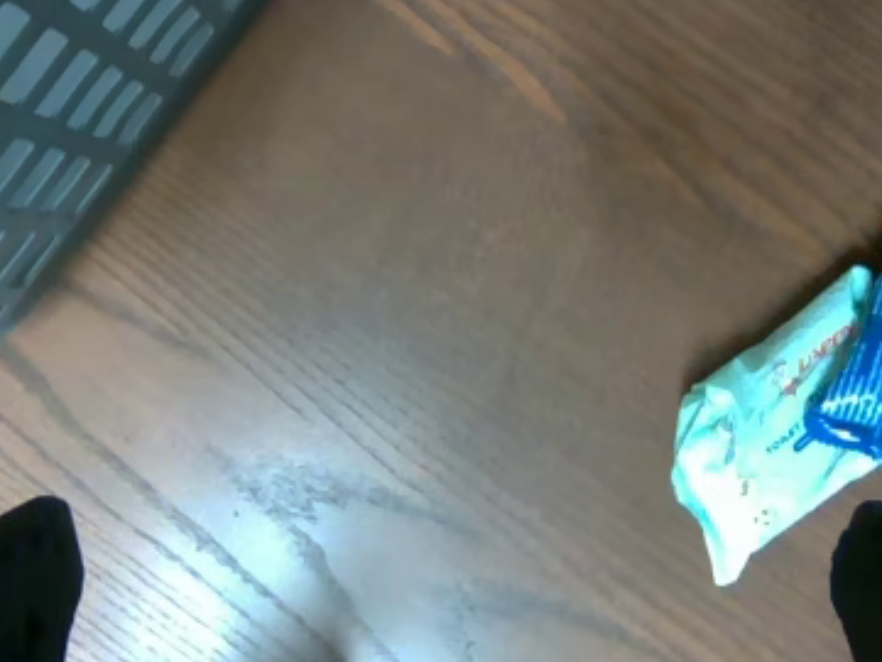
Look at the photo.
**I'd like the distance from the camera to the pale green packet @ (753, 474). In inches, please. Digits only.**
12.8

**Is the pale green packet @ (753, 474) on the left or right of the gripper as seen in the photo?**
right

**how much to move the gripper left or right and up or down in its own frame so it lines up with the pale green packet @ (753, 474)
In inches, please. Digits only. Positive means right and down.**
(4.9, 5.8)

